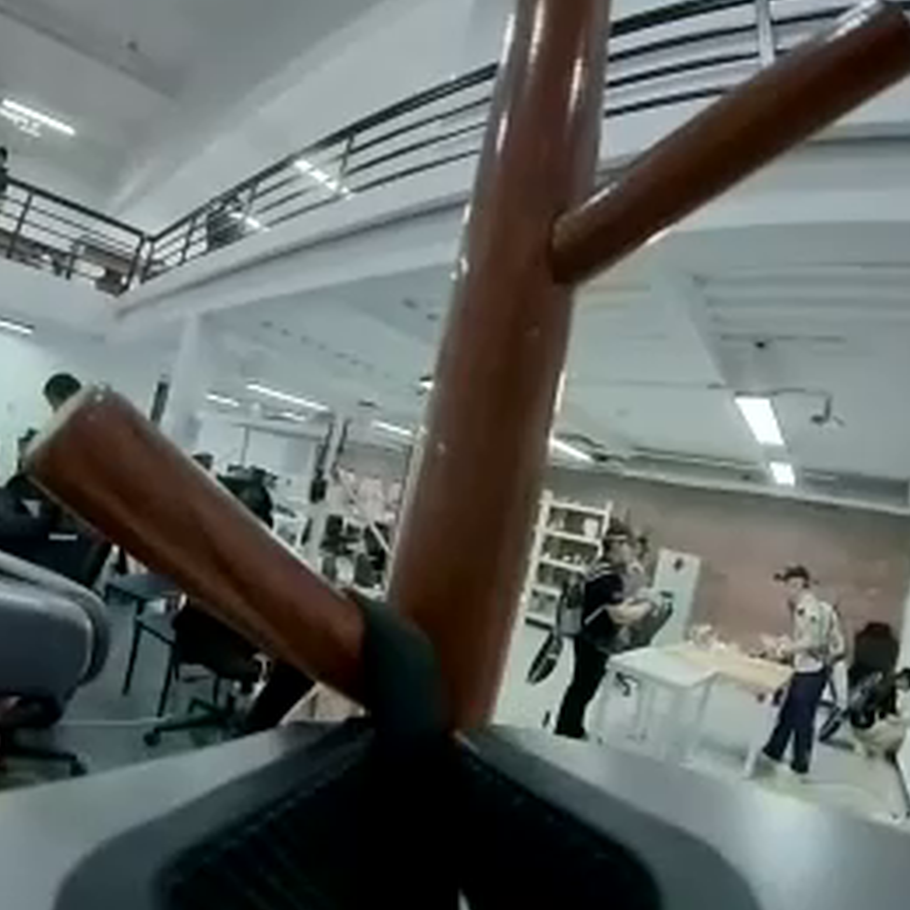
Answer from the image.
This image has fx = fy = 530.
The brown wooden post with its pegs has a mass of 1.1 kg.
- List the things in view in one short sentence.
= There is a brown wooden post with pegs, a dark gripper, people, chairs, tables, shelves, ceiling lights and a balcony railing.
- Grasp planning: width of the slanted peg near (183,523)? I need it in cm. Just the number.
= 1.8
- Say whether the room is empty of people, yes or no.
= No, people are present.
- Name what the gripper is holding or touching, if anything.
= Apparently the brown wooden post, near its lower peg.
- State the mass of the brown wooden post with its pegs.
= 1.1 kg
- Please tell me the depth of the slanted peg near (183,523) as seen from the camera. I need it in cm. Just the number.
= 8.6
